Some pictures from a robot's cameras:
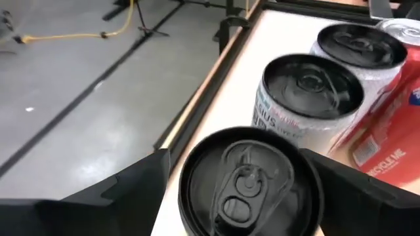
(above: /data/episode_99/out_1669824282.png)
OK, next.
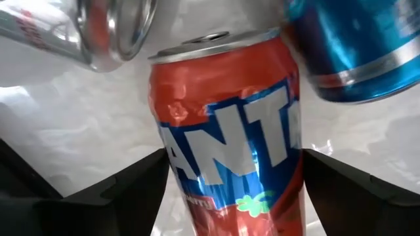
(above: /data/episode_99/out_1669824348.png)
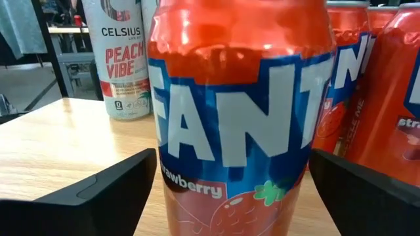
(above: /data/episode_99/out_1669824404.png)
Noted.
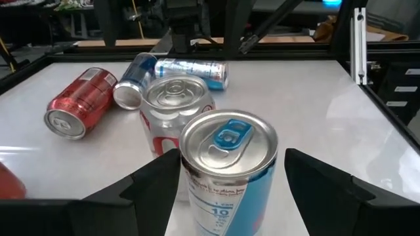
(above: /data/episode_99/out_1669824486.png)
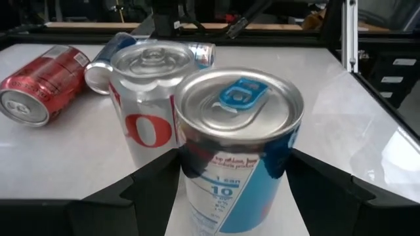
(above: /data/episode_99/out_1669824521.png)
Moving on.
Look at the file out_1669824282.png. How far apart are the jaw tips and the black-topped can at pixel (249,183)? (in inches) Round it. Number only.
1
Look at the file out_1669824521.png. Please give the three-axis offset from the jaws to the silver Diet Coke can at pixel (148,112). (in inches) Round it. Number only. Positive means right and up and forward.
(-2, +1, +1)
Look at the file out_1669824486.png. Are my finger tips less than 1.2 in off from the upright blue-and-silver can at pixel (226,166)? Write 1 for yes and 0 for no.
1
